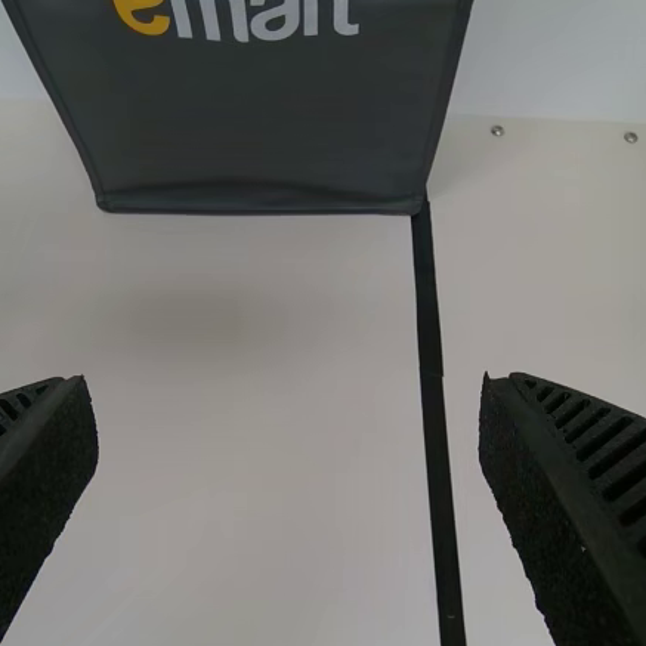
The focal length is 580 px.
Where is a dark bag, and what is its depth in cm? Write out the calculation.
Location: (244, 107)
Endpoints: (56, 107), (445, 107)
Size in pixels = 445 − 56 = 389 px
Actual size ≈ 28.9 cm
Distance from the camera = focal length × actual size / size in pixels = 580 × 28.9 / 389 = 43.1 cm
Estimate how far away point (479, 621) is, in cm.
39.6
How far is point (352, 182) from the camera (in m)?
0.503
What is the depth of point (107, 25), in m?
0.359
